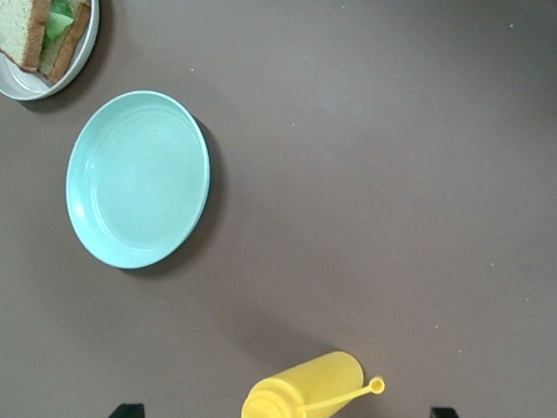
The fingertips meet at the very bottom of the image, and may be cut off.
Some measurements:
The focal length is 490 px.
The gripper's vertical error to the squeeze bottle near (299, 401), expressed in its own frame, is 67 mm down.
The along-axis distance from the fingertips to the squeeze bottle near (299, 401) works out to 156 mm.
